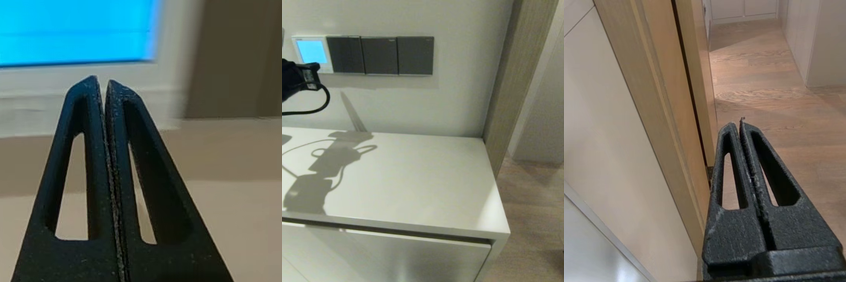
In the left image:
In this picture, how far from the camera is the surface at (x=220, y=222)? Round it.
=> The surface at (x=220, y=222) lies at roughly 23 centimeters from the camera.
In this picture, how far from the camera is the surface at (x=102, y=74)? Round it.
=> The surface at (x=102, y=74) lies at roughly 14 centimeters from the camera.
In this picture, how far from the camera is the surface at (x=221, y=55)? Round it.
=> The surface at (x=221, y=55) lies at roughly 15 centimeters from the camera.
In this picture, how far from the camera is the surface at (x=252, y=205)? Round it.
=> The surface at (x=252, y=205) lies at roughly 22 centimeters from the camera.
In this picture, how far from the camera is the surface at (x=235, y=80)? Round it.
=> The surface at (x=235, y=80) lies at roughly 15 centimeters from the camera.
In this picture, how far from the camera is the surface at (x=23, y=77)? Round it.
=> The surface at (x=23, y=77) lies at roughly 14 centimeters from the camera.
